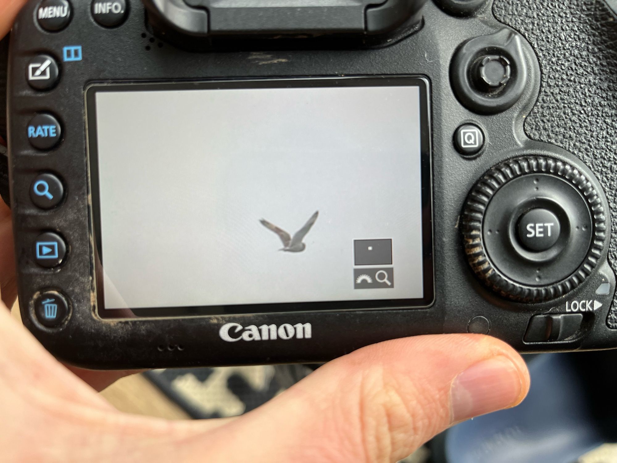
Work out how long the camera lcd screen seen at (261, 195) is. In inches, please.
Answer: Approximately 2.6 inches.
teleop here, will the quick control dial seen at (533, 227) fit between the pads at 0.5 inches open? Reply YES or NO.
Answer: NO.
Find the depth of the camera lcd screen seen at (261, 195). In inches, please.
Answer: Approximately 5.2 inches.
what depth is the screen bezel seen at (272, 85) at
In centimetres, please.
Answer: Approximately 13.2 centimetres.
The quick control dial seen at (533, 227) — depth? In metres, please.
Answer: Approximately 0.129 metres.
